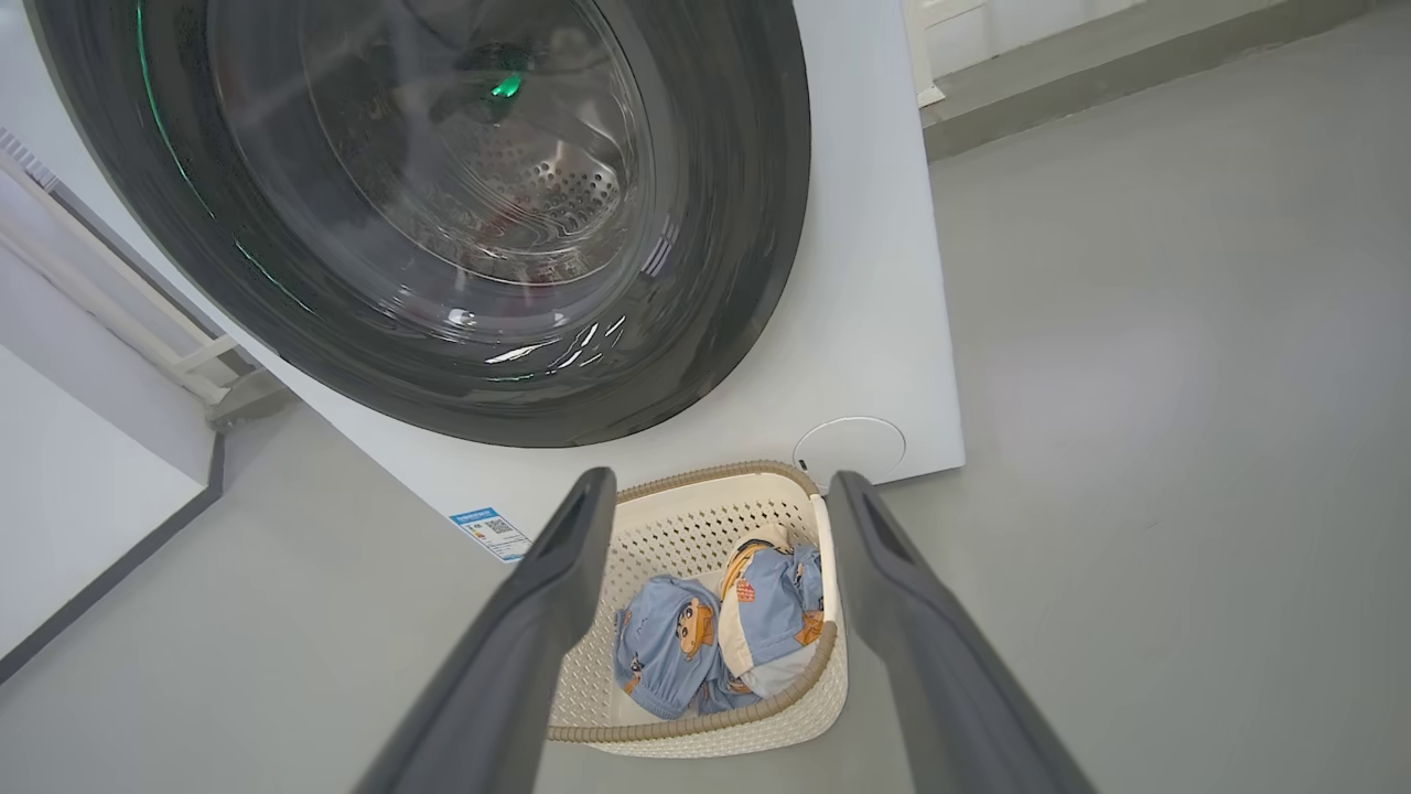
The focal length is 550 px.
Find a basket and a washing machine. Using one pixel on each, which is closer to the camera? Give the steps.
Basket: at (688, 514), depth ≈ 54.8 cm
Washing machine: at (546, 222), depth ≈ 44.1 cm
Comparison: 44.1 < 54.8
Answer: washing machine
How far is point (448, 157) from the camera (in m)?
0.410
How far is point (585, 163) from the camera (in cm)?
40.4
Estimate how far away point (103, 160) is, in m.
0.344
